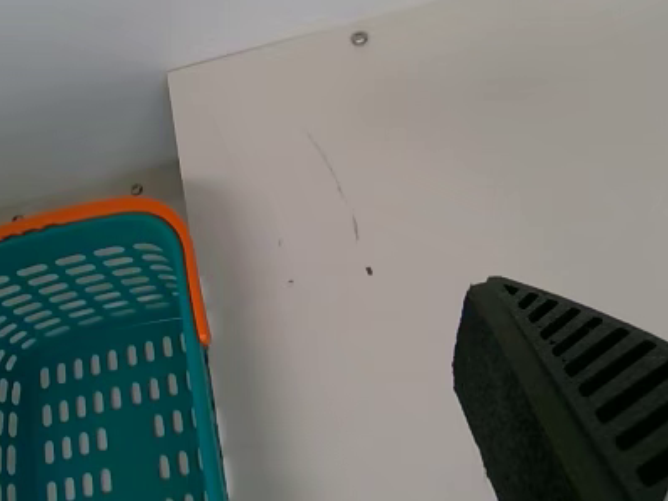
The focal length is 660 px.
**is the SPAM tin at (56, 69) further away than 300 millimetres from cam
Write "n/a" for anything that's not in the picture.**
n/a

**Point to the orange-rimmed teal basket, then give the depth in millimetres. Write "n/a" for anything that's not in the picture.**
(108, 469), 577 millimetres

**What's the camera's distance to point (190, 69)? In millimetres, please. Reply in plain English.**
Point (190, 69) has a depth from the camera of 565 millimetres.

